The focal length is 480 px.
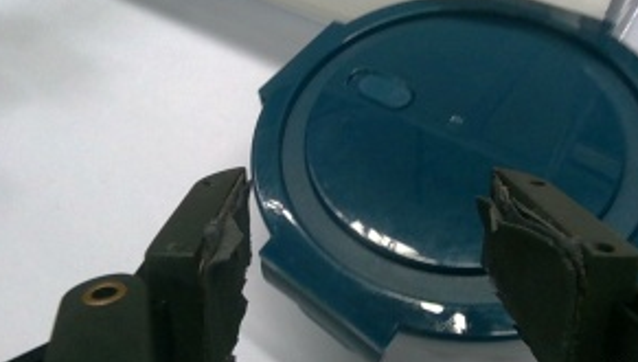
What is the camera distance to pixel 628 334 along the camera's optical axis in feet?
0.221

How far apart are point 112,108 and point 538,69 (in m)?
0.256

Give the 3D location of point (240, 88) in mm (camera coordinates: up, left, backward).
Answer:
(58, 50, -302)

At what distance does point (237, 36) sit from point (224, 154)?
101 mm

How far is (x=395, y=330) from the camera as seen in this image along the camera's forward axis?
0.448ft

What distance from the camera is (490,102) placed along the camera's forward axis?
17.3 centimetres

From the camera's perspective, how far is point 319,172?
168 mm

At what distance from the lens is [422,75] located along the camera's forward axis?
0.185m

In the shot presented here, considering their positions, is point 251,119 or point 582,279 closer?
point 582,279

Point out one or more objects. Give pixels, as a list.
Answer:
- round blue lid [479,189]

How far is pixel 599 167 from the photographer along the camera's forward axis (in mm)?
152

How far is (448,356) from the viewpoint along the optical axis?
19.7 cm

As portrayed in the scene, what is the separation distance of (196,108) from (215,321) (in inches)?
9.51

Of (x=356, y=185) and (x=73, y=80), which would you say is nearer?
(x=356, y=185)

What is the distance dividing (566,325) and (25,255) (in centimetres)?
27.2

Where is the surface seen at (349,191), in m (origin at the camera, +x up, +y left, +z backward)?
(-0.004, -0.010, -0.162)

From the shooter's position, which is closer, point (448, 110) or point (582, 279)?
point (582, 279)

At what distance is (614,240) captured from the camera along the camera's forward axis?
7.2cm
